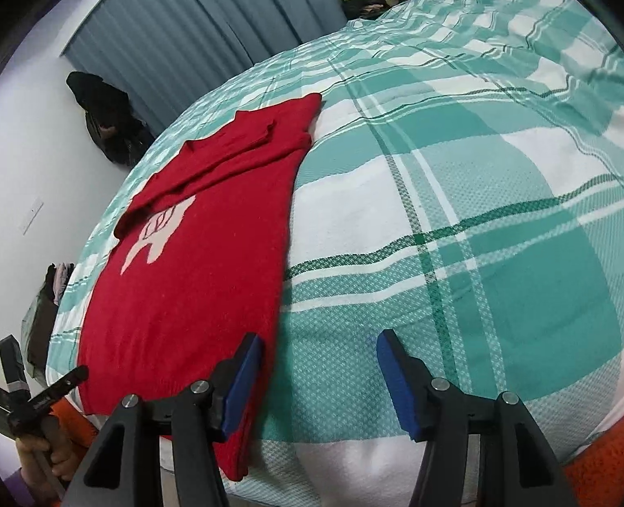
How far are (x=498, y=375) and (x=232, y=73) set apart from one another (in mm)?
2617

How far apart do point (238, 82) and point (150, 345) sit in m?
1.186

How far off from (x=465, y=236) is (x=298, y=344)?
9.9 cm

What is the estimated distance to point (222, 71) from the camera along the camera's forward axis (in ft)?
5.933

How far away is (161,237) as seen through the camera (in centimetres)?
23.9

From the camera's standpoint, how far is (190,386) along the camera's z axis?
0.233 ft

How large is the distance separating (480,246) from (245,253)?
5.51 inches

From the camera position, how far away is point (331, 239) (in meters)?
0.145

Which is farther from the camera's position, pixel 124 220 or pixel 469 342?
pixel 124 220

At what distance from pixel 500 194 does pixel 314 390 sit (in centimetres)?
14.4

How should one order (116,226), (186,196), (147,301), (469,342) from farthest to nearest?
(116,226)
(186,196)
(147,301)
(469,342)

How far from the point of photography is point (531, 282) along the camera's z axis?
81 millimetres

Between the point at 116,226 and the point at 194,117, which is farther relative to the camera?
the point at 194,117

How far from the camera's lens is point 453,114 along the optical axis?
17.6cm

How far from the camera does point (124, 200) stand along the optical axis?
0.589 meters

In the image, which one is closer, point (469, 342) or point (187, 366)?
point (469, 342)

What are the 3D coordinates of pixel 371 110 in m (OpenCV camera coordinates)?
(0.064, -0.158, 0.240)

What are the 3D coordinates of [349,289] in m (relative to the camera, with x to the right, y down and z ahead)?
(0.018, 0.018, 0.121)

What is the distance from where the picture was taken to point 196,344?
0.138 m

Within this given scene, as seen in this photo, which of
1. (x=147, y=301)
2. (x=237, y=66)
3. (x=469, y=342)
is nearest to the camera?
(x=469, y=342)

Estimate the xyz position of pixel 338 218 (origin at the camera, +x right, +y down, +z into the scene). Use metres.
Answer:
(0.016, -0.021, 0.152)

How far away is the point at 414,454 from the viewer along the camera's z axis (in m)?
0.075

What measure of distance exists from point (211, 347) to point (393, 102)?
28.7cm
